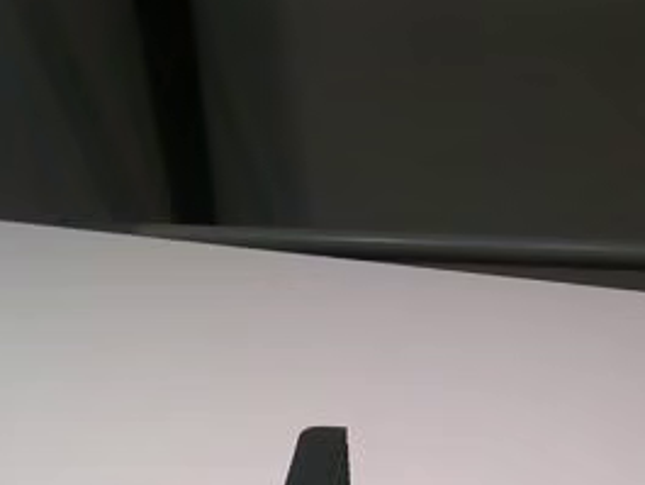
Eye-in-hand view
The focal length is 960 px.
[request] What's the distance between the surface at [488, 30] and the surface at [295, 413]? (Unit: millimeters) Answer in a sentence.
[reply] Taking depth into account, the surface at [488, 30] and the surface at [295, 413] are 597 mm apart.
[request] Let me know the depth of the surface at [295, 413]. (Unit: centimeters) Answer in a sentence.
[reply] Along the camera's viewing axis, the surface at [295, 413] is 37.8 cm out.
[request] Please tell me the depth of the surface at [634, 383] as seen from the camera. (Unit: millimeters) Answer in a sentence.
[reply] The estimated depth of the surface at [634, 383] from the camera is 372 mm.
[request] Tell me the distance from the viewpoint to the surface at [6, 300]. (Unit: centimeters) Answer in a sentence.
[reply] The z-distance from the camera to the surface at [6, 300] is 48.8 cm.
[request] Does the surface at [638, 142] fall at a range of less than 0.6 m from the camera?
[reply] no
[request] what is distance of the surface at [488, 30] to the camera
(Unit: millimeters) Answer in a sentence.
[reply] The surface at [488, 30] has a depth from the camera of 890 mm.
